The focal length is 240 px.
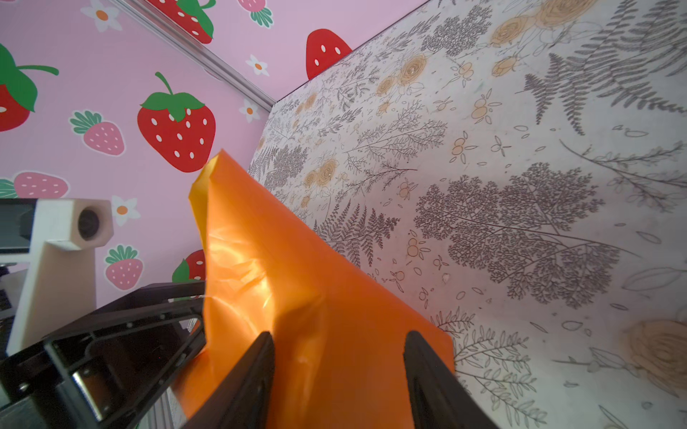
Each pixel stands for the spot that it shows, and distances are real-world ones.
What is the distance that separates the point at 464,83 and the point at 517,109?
0.067 meters

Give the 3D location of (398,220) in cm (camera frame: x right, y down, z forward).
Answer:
(6.1, 0.9, 24.5)

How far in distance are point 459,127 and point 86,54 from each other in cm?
74.4

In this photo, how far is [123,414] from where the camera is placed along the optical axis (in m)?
0.120

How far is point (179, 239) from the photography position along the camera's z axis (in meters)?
0.625

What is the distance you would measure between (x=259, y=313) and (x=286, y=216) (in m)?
0.045

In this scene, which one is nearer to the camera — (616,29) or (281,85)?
(616,29)

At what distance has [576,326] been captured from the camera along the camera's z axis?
13.4 centimetres

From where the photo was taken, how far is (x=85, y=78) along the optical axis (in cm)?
50.7

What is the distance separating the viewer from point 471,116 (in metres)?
0.228

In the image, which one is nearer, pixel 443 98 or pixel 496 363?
pixel 496 363

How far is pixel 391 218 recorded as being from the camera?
0.832 ft

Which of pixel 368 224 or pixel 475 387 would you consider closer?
pixel 475 387

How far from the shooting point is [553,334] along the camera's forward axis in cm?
13.9

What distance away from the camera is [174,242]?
2.023 ft

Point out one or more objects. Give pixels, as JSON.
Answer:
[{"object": "orange paper", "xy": [335, 297]}]

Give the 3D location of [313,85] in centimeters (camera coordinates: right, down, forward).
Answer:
(-5.8, -26.1, 53.8)

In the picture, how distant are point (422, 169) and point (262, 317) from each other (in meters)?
0.208
